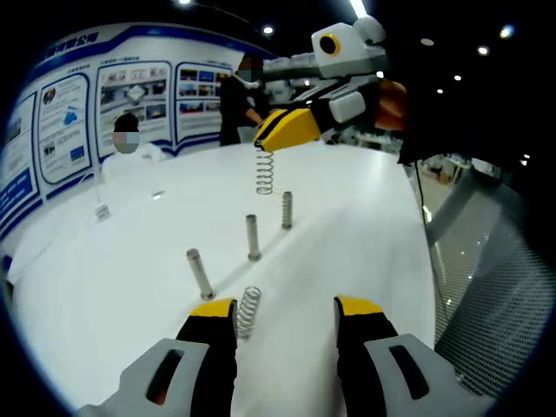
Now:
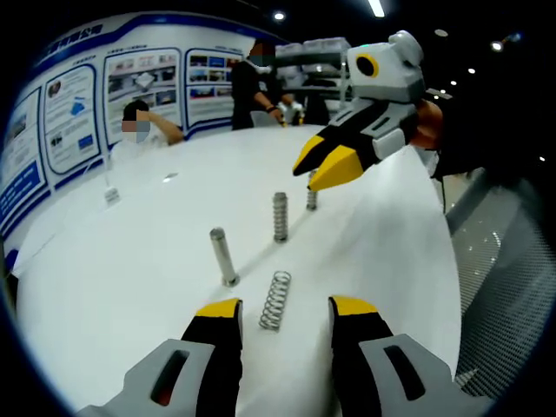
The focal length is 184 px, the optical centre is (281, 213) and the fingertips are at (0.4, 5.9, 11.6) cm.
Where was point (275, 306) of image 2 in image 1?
[245, 318]
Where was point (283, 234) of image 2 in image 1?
[257, 252]
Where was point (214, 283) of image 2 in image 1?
[193, 297]
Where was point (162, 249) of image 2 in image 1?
[147, 266]
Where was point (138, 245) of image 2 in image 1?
[126, 261]
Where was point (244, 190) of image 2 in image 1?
[224, 210]
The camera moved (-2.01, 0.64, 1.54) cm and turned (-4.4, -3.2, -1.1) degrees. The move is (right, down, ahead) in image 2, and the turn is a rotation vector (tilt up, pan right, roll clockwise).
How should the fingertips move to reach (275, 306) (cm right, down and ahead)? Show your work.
Same point in image 1: (245, 318)
Lens distortion: too large to triangulate
Depth: about 13.1 cm
Right of the camera: about -0.5 cm
Down from the camera: about 7.3 cm
From the fingertips = (right, down, depth) - fingertips = (-0.5, 7.3, 13.1) - (0.4, 5.9, 11.6) = (-0.9, 1.4, 1.5) cm
Between the fingers? no
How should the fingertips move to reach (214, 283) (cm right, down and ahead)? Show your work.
Same point in image 1: (193, 297)
Lens distortion: too large to triangulate
Depth: about 15.5 cm
Right of the camera: about -6.3 cm
Down from the camera: about 6.6 cm
From the fingertips = (right, down, depth) - fingertips = (-6.3, 6.6, 15.5) - (0.4, 5.9, 11.6) = (-6.7, 0.7, 3.9) cm
Between the fingers? no
